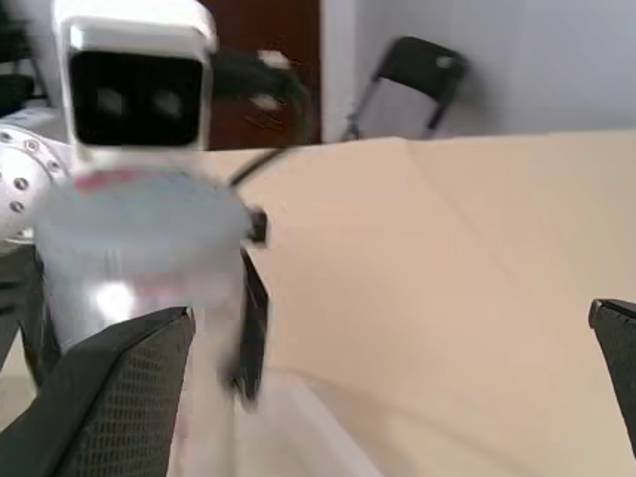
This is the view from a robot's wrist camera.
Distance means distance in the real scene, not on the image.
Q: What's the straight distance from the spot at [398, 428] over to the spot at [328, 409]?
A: They're about 1.8 inches apart.
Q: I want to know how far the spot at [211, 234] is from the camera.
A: About 5.7 inches.
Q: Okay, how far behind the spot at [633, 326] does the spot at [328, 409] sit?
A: Roughly 10.8 inches farther from the camera.
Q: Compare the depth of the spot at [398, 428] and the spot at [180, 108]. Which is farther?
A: Looks like the spot at [398, 428].
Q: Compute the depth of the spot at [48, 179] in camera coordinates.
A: Its depth is about 10.6 inches.
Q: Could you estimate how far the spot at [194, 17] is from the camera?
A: The spot at [194, 17] sits about 7.6 inches away.
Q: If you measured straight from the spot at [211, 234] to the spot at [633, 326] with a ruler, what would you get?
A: About 3.8 inches apart.
